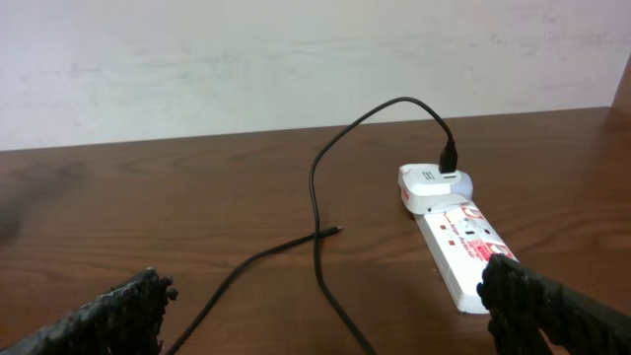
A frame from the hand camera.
Going from the top of the image toward the bottom, which do you get to later: the black plug or the white adapter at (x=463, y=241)?
=> The white adapter
Does the left half of the photo contain less or more of the white adapter than the right half?
=> Less
Suppose a hand presses on the camera-view right side of the black plug and shoves it sideways; will the black plug go away from the gripper or toward the gripper?
=> Toward the gripper
Would cropping away the left half of the photo leave the white adapter in it?
=> Yes
